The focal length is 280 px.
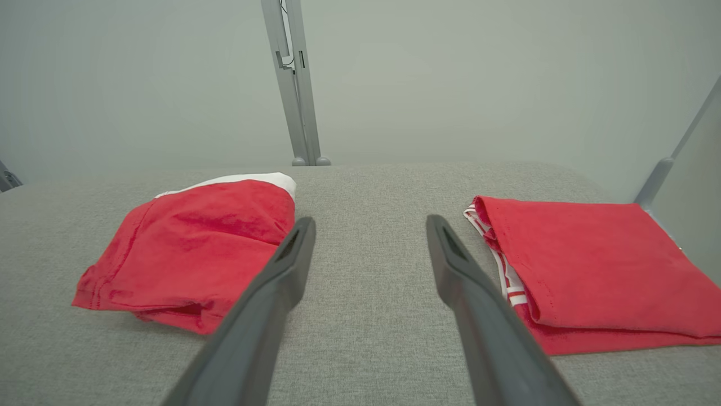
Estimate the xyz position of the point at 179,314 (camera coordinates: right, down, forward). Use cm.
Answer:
(-13.6, 8.5, 20.7)

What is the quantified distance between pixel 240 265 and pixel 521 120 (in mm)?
720

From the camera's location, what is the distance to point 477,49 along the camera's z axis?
59.9 cm

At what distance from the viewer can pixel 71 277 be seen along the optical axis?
28.0 cm

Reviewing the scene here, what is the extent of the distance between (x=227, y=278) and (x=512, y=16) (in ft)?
2.295

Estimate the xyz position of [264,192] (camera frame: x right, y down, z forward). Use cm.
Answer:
(-9.8, -1.0, 28.6)

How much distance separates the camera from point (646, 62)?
59.0 cm

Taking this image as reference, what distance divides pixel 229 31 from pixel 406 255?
629 mm

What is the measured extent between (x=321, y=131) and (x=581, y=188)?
0.563 metres

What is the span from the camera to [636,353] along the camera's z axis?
0.686 ft

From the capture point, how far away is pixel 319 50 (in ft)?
2.027

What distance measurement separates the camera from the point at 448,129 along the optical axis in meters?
0.708

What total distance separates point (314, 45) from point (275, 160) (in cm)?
31.5

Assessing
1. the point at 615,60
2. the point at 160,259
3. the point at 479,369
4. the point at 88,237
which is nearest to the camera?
the point at 479,369

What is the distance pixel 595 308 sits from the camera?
211mm

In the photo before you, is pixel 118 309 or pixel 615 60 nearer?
pixel 118 309

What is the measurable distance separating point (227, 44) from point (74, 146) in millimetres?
595

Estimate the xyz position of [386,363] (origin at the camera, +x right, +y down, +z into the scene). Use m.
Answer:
(0.020, 0.122, 0.210)

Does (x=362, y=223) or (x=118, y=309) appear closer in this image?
(x=118, y=309)

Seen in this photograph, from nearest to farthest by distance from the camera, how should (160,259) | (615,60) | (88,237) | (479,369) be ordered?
(479,369) → (160,259) → (88,237) → (615,60)

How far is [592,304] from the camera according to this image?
213 mm

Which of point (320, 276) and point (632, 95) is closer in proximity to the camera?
point (320, 276)

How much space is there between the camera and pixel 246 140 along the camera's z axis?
2.459 feet
